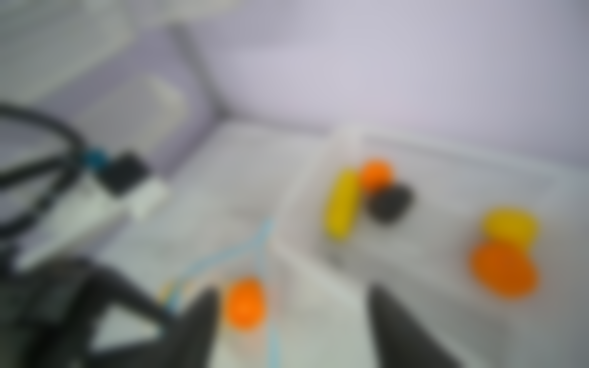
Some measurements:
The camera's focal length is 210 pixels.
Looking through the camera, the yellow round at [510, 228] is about 0.274 m away.
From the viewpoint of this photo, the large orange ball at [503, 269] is 0.252 m away.
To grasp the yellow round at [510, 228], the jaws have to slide right.
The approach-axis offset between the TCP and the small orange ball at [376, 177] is 0.267 m.
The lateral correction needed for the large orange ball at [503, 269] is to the right.
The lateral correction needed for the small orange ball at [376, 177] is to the right.
